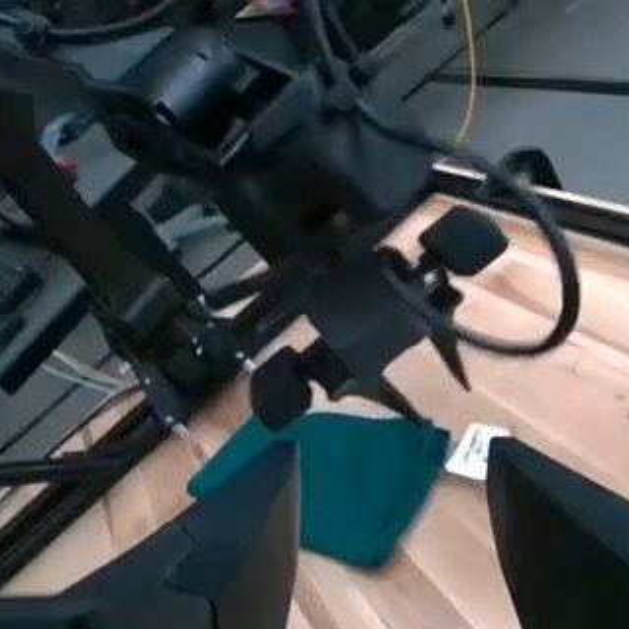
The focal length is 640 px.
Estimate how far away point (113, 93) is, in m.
0.335
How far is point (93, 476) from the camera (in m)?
0.723
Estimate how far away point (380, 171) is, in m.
0.301
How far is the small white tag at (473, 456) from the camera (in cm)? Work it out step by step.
True span ≈ 4.5 cm
Opposite edges: (463, 475), (491, 427)
Span in the image = √((491 - 463)² + (475 - 427)²) = 56 px
Distance from the camera = focal length × true span / span in the image = 640 × 4.5 / 56 = 51.4 cm
